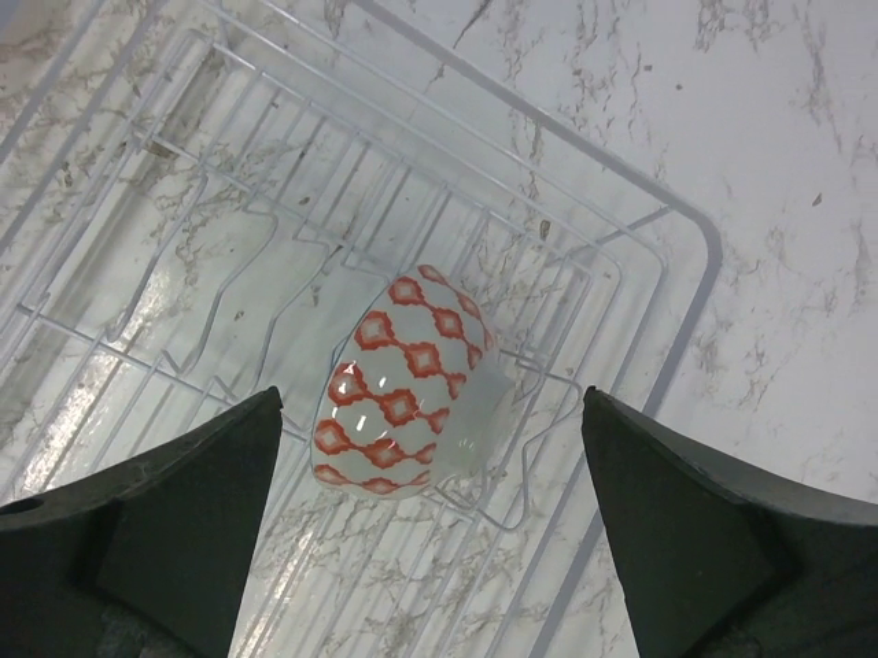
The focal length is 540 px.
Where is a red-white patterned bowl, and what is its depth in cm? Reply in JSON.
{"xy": [416, 403], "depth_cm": 20.8}
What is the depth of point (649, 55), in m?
0.377
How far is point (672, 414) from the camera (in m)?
0.376
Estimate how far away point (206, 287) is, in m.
0.310
